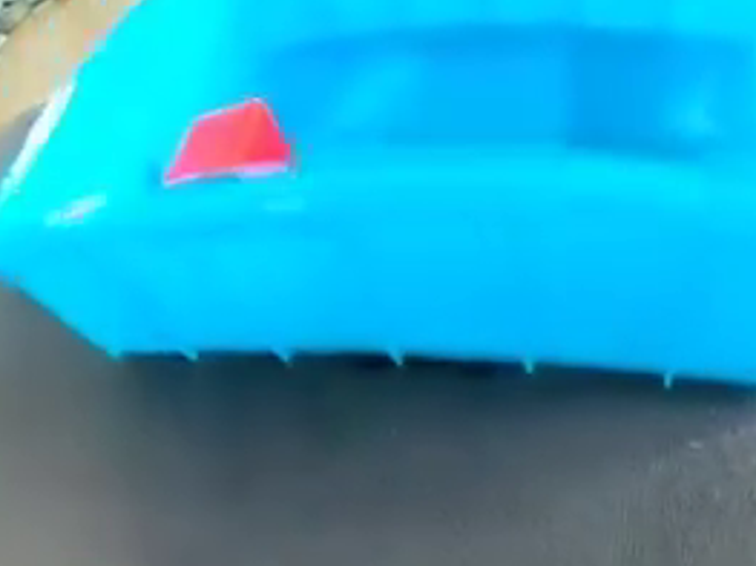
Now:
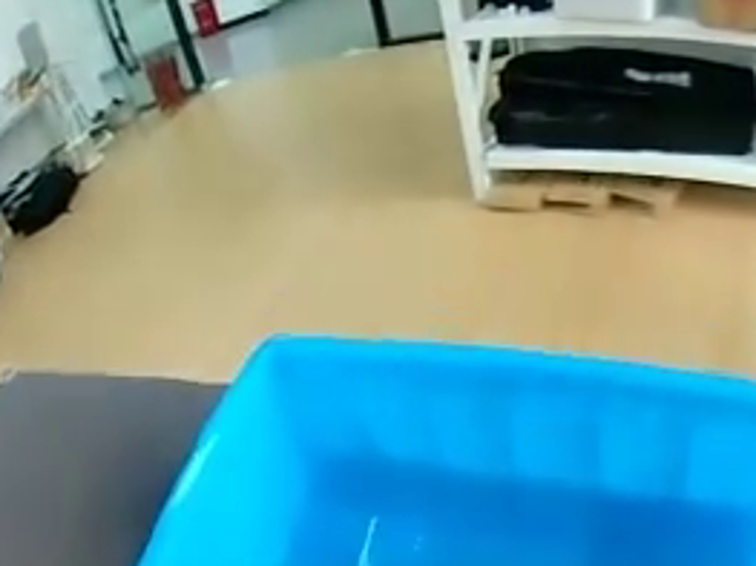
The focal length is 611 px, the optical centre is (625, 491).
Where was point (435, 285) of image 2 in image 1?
hidden
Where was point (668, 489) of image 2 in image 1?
[650, 21]
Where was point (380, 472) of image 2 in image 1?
[331, 50]
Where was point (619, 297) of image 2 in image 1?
hidden
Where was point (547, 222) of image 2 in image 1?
hidden
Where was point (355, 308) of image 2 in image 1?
hidden
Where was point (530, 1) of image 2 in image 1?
out of view
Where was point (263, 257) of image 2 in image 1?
hidden
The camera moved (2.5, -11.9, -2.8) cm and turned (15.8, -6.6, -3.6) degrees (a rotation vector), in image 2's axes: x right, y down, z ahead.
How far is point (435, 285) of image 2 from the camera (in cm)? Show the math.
In image 1: hidden, so can't triangulate
Depth: about 140.5 cm
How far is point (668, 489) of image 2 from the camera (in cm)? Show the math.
In image 1: (650, 21)
Lens distortion: too large to triangulate
Depth: about 24.5 cm
